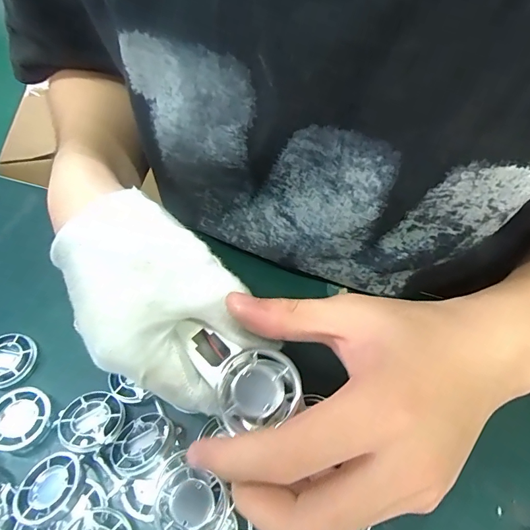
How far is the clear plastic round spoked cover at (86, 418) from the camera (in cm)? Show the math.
Endpoints: (56, 421), (125, 421)
Actual span ≈ 4.4 cm
Span in the image = 125 − 56 = 69 px
Focal length ≈ 400 px
Distance = focal length × actual span ÷ span in the image = 400 × 4.4 ÷ 69 = 25.5 cm
